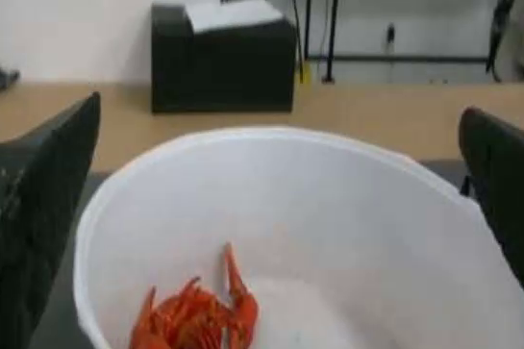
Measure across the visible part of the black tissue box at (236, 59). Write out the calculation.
Real span ≈ 20.0 cm
Endpoints: (152, 59), (294, 59)
Span in the image = 294 - 152 = 142 px
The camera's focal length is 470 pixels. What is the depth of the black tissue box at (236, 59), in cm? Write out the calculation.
Depth = focal length × real span / span in the image = 470 × 20.0 / 142 = 66.2 cm
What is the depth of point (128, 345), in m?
0.253
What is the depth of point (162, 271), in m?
0.310
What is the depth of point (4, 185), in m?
0.091
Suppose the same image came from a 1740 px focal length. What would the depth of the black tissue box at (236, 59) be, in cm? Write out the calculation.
Depth = focal length × real span / span in the image = 1740 × 20.0 / 142 = 245.1 cm
